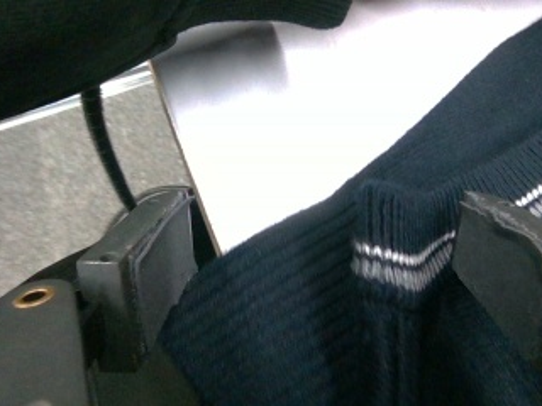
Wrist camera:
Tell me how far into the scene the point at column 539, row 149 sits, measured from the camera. approx. 0.111 meters
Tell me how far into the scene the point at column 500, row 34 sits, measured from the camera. approx. 0.150 meters
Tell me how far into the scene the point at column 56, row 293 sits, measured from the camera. approx. 0.066 meters
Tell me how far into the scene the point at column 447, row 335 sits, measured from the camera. approx. 0.086 meters
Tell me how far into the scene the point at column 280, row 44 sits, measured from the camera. approx. 0.156 meters
